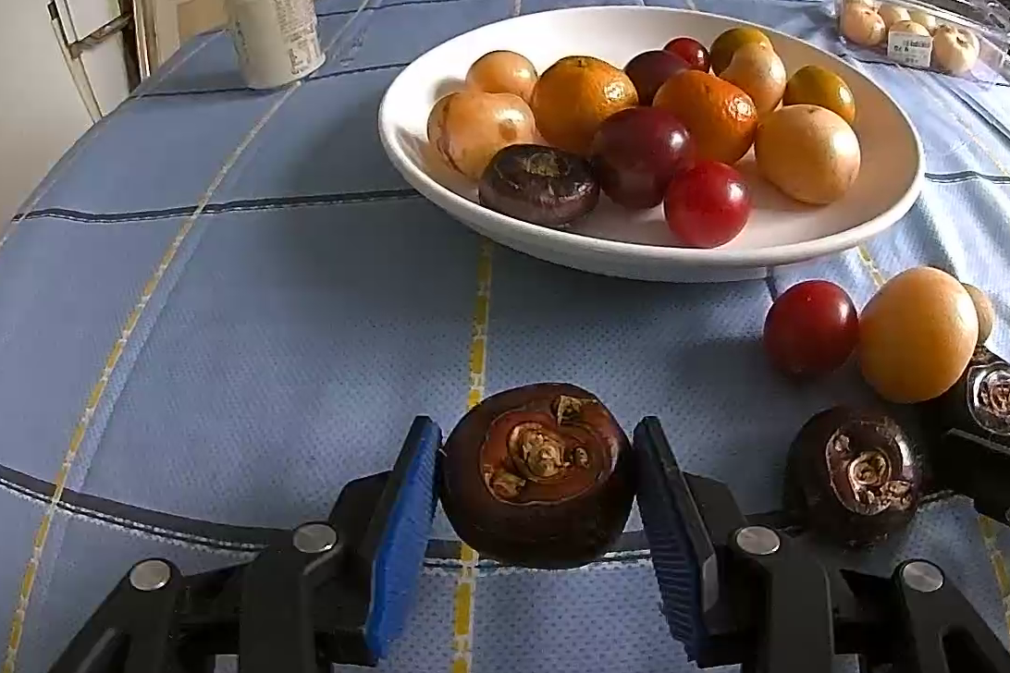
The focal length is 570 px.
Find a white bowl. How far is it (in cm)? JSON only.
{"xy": [748, 252], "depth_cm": 16.1}
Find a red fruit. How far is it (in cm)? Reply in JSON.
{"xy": [708, 202], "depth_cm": 18.7}
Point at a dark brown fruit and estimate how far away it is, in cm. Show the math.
Location: (537, 465)
Edges: (440, 482), (632, 470)
Size in pixels = √((632 − 440)² + (482 − 470)²) = 192 px
Actual size ≈ 3.9 cm
Depth = focal length × actual size / size in pixels = 570 × 3.9 / 192 = 11.6 cm
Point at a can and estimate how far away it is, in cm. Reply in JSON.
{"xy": [270, 6], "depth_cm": 32.1}
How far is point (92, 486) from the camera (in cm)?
14.6
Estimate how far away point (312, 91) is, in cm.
35.4
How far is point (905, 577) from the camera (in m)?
0.063
